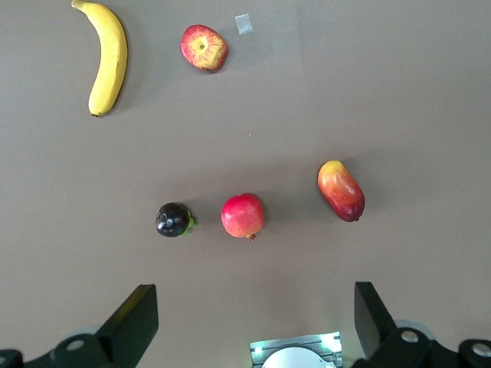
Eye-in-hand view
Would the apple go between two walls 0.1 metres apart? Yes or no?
yes

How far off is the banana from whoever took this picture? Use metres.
0.554 metres

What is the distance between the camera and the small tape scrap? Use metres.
0.573 metres

